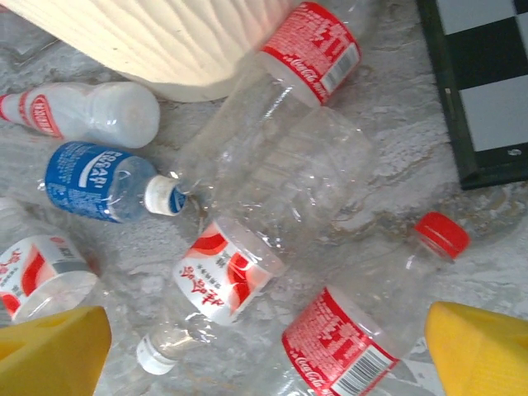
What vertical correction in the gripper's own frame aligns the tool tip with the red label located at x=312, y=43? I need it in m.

0.074 metres up.

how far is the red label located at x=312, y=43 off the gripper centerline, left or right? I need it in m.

0.031 metres to the right.

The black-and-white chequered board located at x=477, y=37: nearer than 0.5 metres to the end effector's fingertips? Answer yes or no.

Yes.

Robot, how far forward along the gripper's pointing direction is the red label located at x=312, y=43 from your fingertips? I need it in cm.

16.8 centimetres.

